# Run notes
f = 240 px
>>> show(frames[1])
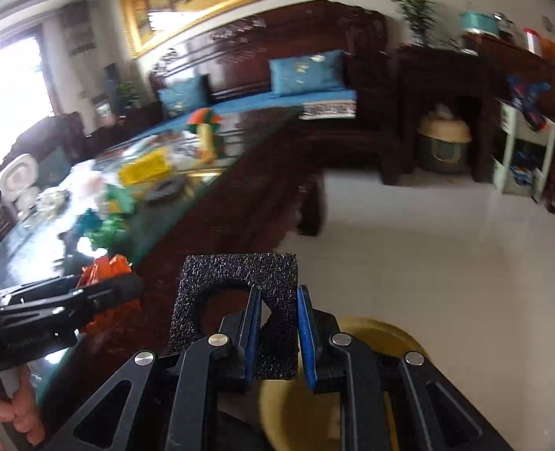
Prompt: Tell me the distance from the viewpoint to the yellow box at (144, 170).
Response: 440 millimeters

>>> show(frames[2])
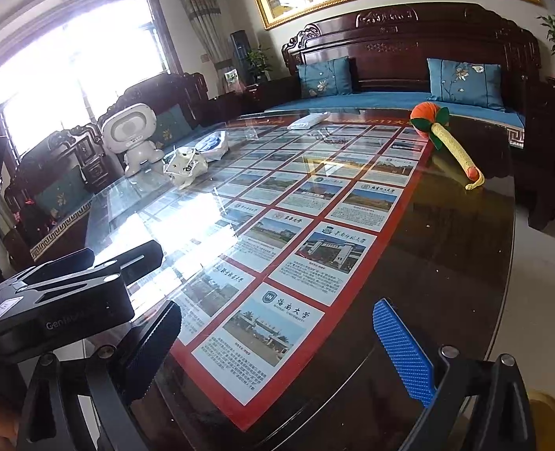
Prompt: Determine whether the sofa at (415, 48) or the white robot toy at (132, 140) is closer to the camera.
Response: the white robot toy

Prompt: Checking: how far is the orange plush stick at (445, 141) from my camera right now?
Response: 324 millimeters

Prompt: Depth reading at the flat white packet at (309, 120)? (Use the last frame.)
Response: 664 millimeters

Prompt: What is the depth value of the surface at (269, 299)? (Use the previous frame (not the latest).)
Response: 114 millimeters

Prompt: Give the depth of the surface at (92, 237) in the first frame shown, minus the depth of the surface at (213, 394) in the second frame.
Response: 94 millimeters

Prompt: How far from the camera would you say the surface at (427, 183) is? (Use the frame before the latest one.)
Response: 1095 millimeters

